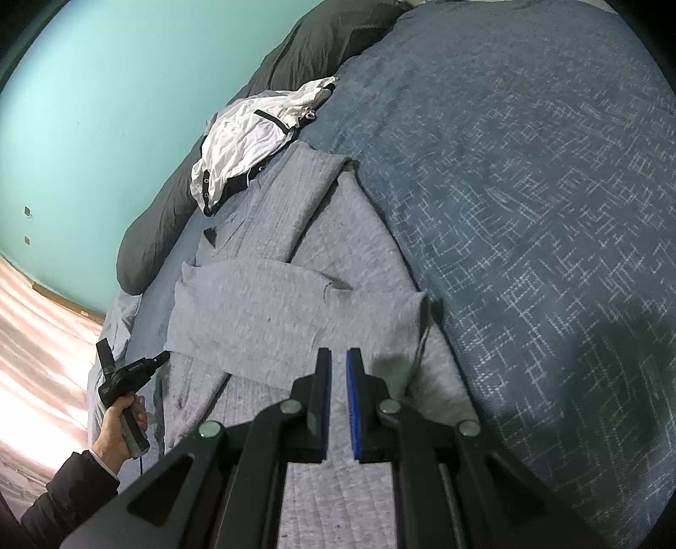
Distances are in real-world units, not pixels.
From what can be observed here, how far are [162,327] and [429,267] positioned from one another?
600 millimetres

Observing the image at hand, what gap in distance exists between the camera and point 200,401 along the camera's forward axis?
26.7cm

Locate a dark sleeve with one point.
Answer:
[64,494]

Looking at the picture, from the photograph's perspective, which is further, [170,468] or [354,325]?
[354,325]

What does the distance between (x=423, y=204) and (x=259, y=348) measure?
190 mm

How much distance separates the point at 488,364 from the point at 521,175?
130 millimetres

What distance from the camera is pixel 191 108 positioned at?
2.583ft

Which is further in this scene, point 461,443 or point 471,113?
point 471,113

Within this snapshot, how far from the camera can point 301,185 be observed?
1.001 ft

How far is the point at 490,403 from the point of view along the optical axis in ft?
0.317

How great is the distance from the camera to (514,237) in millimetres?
124

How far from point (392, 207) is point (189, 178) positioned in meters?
0.962

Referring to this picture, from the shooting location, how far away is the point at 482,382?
0.104 meters

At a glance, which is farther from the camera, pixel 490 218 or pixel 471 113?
pixel 471 113

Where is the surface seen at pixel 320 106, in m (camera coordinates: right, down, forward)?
(-0.042, -0.455, 0.524)

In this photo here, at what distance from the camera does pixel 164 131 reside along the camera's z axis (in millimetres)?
811

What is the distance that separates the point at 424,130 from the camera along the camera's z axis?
230mm

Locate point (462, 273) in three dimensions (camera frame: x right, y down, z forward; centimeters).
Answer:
(7.3, -1.0, 14.1)
